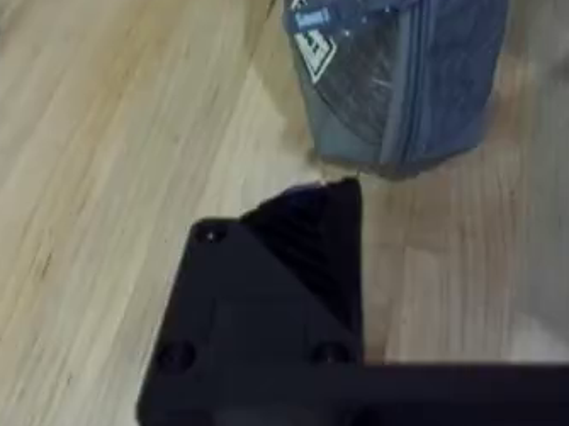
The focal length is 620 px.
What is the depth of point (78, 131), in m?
0.293
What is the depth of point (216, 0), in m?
0.334
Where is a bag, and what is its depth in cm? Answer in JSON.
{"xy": [396, 19], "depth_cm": 22.1}
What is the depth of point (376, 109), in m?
0.239
